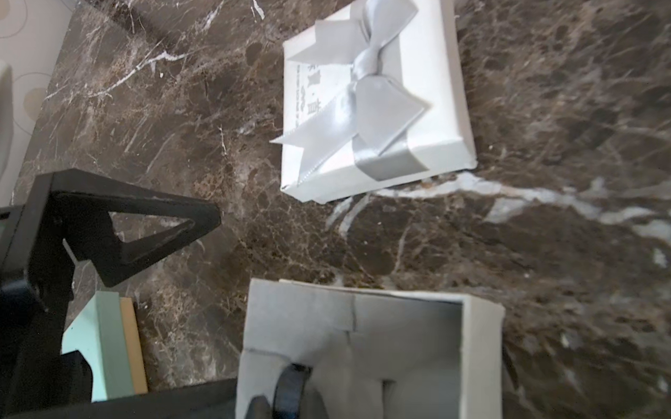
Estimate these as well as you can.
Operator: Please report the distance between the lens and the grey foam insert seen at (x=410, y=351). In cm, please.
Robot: The grey foam insert seen at (x=410, y=351) sits about 10.1 centimetres away.
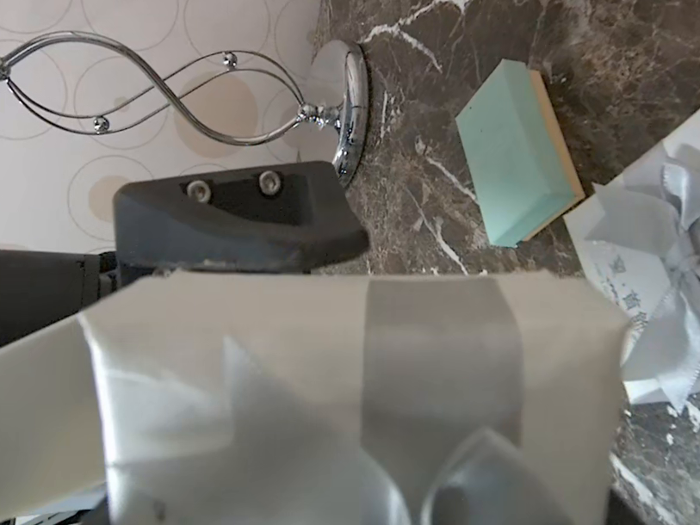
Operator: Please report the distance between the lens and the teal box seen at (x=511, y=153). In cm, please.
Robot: The teal box seen at (x=511, y=153) sits about 29.1 centimetres away.
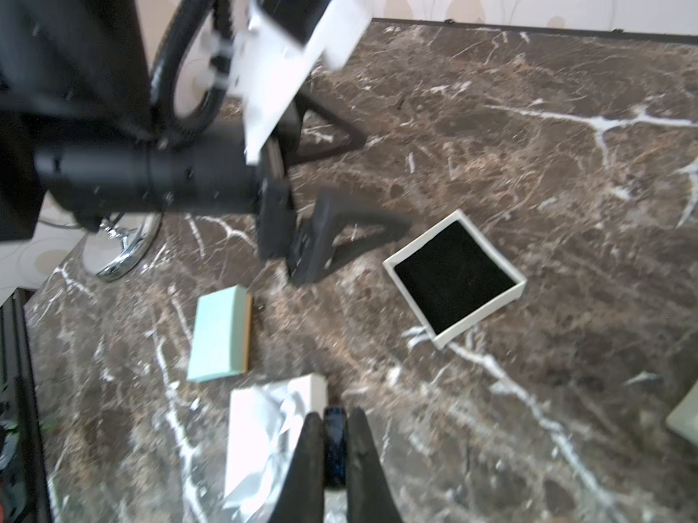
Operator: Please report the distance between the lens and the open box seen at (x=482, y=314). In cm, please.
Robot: The open box seen at (x=482, y=314) sits about 21.4 centimetres away.
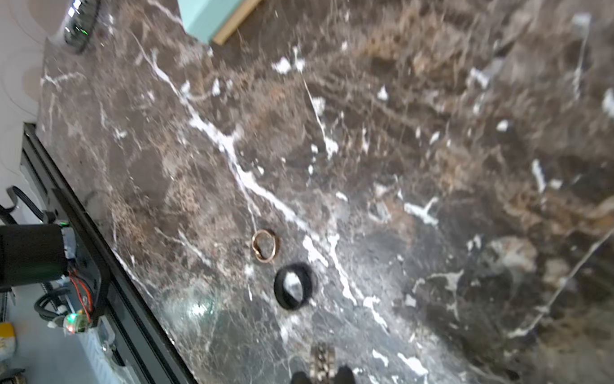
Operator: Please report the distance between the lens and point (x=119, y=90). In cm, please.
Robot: Point (x=119, y=90) sits about 31.8 centimetres away.
